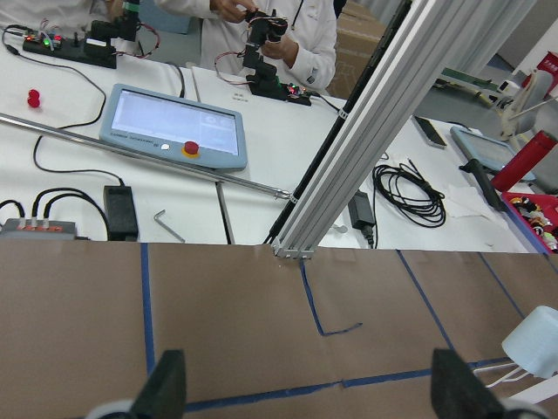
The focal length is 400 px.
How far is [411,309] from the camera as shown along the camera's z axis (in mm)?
708

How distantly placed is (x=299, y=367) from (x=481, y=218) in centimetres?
85.7

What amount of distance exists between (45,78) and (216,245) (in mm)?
571

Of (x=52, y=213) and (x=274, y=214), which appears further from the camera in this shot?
(x=274, y=214)

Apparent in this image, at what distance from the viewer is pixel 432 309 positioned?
2.391ft

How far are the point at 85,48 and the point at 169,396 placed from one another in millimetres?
1029

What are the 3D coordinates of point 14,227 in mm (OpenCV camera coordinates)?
(-368, 22, 556)

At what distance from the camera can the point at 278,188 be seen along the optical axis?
2.984ft

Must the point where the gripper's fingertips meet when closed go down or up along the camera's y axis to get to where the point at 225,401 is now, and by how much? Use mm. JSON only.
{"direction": "down", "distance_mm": 171}

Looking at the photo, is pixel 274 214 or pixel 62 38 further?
pixel 62 38

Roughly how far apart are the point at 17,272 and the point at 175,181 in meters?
0.356

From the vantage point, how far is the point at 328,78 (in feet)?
4.958

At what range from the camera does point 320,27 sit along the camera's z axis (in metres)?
1.502

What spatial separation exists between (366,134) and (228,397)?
0.360 meters

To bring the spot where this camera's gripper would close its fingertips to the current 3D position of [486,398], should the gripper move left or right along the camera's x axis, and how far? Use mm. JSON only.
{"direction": "right", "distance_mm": 44}

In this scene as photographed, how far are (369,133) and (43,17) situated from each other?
1042 mm

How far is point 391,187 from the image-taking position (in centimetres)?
109.5

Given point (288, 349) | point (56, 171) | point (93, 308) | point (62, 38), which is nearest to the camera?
point (93, 308)

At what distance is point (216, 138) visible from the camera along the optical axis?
2.943ft

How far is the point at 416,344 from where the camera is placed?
659mm

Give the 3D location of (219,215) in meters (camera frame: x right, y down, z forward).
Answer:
(-0.120, 0.008, 0.785)

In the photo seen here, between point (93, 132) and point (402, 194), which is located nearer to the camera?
point (93, 132)

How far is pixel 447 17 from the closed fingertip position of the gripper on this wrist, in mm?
377

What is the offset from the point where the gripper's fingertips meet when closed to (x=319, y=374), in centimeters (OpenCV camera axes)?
(4.0, 16.8, 39.6)

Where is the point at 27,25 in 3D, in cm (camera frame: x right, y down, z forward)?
(-60.9, -44.5, 96.6)

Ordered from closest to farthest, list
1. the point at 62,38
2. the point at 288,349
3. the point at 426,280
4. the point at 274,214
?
1. the point at 288,349
2. the point at 426,280
3. the point at 274,214
4. the point at 62,38

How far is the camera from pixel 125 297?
52.3 cm
